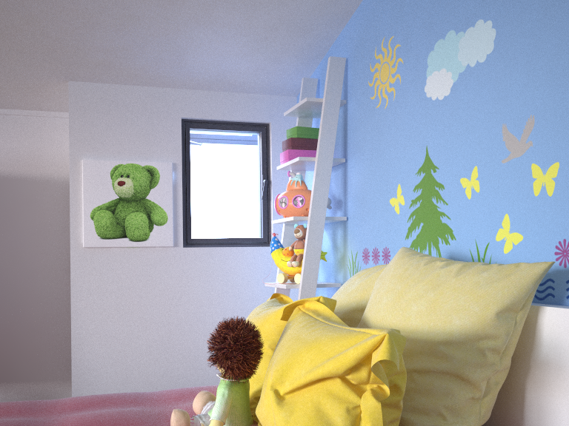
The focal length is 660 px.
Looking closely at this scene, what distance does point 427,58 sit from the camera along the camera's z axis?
2.36 m

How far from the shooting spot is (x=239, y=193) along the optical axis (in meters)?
3.65

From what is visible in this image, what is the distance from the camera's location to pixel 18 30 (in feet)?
9.56

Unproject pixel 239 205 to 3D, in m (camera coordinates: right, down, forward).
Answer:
(-0.25, -0.04, 3.65)

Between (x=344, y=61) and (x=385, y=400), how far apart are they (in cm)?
192

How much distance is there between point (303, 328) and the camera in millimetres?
1746

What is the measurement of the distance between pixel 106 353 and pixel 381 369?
87.2 inches

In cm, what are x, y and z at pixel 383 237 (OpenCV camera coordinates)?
(40, 10, 267)

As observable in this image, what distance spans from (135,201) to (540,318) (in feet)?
7.50

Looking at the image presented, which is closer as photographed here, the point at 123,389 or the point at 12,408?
the point at 12,408

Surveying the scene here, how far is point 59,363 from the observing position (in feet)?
11.8

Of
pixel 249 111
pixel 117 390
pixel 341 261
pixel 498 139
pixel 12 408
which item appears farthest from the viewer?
pixel 249 111

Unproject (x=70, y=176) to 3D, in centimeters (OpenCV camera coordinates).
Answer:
(-107, -18, 333)

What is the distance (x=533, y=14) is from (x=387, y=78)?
0.88 m

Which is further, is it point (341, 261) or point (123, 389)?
point (123, 389)

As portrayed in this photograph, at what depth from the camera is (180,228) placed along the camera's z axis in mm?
3477

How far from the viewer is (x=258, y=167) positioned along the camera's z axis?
12.1ft

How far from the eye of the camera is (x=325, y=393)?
1494 mm

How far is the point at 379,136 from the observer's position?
2716mm

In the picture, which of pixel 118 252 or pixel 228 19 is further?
pixel 118 252

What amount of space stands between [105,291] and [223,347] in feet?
5.82

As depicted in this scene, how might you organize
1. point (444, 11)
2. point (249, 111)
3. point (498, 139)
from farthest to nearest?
1. point (249, 111)
2. point (444, 11)
3. point (498, 139)

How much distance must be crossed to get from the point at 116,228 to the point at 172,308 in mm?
505
